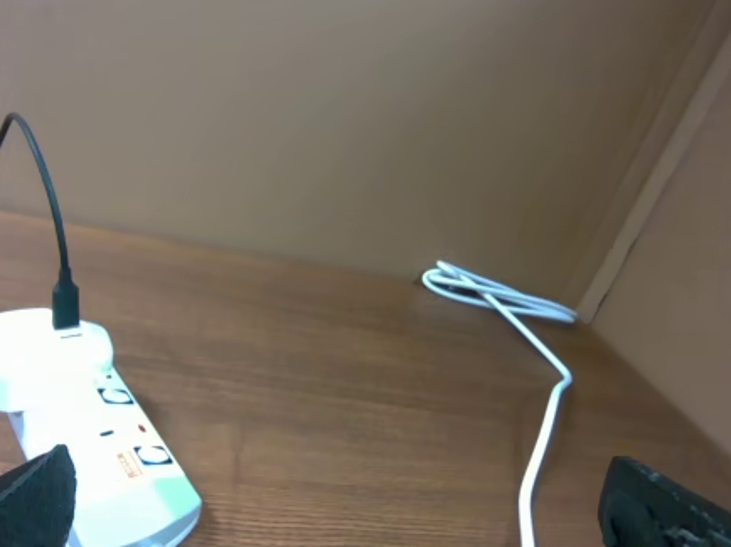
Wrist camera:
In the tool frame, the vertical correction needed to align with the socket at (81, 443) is 131 millimeters down.
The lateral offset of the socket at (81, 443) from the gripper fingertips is 140 millimeters to the left.
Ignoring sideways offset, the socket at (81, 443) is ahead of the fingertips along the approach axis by 158 millimeters.
